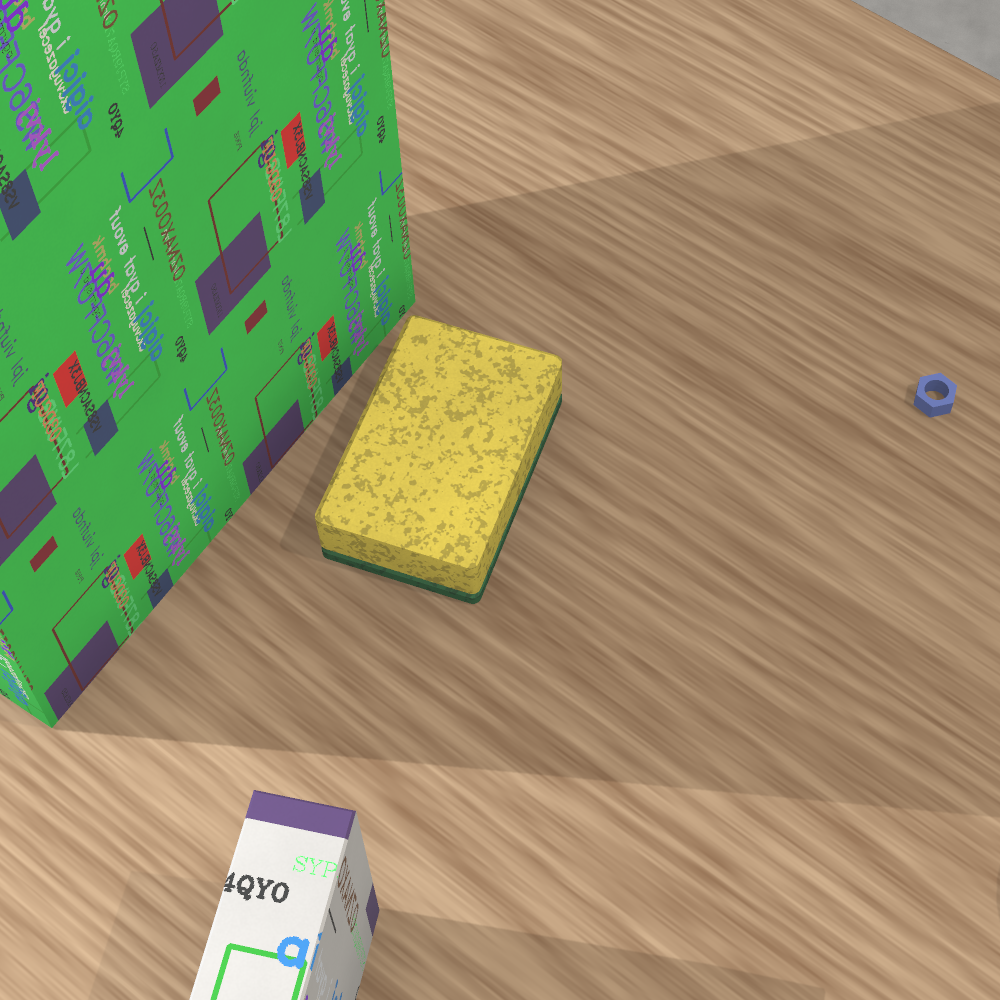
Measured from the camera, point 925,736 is 24.4 inches away.
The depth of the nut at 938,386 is 26.9 inches.
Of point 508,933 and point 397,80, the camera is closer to point 508,933.
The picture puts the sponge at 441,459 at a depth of 25.4 inches.
